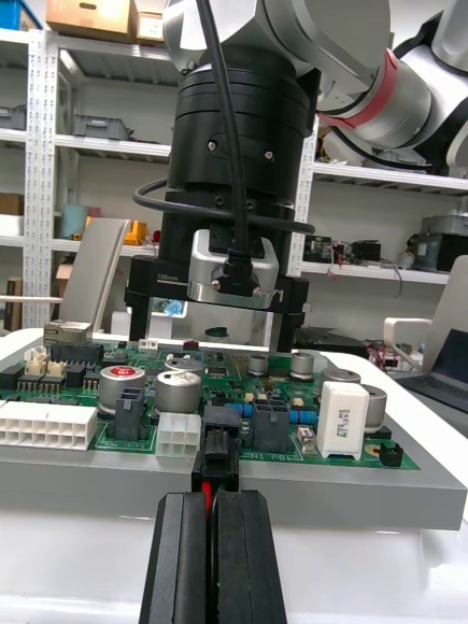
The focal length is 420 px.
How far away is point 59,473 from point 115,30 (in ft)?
7.982

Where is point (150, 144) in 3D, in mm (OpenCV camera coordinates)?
(-455, -909, 2277)

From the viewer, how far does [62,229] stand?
2.483 m

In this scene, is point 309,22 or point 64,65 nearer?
point 309,22

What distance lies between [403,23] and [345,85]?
3.140 meters

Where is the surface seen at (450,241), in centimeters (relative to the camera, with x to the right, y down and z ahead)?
(137.2, -44.8, 270.1)

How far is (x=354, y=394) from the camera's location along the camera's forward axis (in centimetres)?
15.4

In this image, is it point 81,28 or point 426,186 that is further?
point 426,186

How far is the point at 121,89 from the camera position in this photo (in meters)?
2.640

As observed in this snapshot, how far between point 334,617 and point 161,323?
253.7 centimetres

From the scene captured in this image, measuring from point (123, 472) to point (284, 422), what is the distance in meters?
0.059

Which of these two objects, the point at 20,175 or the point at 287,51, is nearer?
the point at 287,51

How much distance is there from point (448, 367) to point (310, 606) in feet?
5.844

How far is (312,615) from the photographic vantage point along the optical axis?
14.4 cm

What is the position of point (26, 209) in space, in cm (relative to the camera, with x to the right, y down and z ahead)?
(-113.9, -56.5, 227.9)

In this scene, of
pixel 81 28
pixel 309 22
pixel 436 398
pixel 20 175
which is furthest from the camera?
pixel 20 175

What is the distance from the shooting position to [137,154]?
91.66 inches

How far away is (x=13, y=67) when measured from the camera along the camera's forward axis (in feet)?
7.808

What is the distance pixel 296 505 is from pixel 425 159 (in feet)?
1.385

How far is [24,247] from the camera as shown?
7.591 ft

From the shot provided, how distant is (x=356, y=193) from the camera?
9.818 feet

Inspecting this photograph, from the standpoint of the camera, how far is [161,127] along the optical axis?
2.723 metres

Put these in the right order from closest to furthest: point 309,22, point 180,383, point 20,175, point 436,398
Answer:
point 180,383 < point 309,22 < point 436,398 < point 20,175
